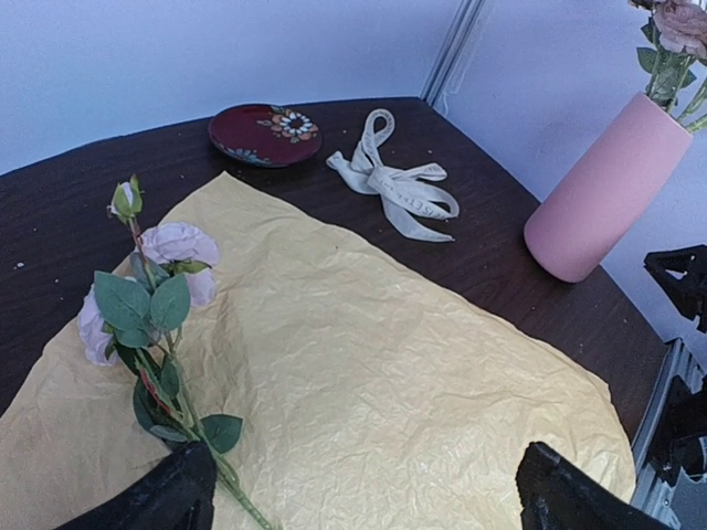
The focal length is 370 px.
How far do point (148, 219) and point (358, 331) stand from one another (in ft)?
0.812

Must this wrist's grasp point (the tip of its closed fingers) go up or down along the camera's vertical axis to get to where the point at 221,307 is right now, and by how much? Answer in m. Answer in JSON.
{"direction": "up", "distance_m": 0.025}

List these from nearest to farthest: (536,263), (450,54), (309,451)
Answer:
1. (309,451)
2. (536,263)
3. (450,54)

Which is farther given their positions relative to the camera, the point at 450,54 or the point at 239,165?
the point at 450,54

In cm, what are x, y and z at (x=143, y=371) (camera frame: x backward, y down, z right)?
(-21.6, 6.5, -14.9)

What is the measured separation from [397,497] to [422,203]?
0.323 meters

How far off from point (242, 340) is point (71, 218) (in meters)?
0.244

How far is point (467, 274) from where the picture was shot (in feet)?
1.421

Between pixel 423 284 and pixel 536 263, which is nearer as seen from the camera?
pixel 423 284

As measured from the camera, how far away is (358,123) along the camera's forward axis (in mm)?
584

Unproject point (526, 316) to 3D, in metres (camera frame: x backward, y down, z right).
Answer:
(-0.420, 0.049, 0.198)

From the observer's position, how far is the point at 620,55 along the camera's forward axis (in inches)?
17.49

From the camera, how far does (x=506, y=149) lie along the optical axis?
0.697m

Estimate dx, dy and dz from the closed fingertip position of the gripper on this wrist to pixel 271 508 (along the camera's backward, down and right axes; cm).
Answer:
(-13.0, 11.2, -6.6)

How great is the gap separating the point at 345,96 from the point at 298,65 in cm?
13.2

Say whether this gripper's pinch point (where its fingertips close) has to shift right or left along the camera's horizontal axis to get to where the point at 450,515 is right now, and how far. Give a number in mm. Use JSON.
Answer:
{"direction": "right", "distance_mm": 69}

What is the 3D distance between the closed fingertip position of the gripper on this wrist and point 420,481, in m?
0.208

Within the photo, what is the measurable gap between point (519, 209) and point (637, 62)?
0.341m

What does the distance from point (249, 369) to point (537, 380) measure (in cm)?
28.4

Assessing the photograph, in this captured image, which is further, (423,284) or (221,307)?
(423,284)

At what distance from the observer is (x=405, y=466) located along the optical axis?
269mm

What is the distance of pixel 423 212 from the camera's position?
44.6cm

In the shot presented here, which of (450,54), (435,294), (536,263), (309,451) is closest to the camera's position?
(309,451)

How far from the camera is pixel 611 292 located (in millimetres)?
519

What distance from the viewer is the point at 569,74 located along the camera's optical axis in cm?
53.0

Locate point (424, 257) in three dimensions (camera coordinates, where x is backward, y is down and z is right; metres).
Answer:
(-0.428, -0.021, 0.072)

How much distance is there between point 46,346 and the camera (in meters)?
0.232
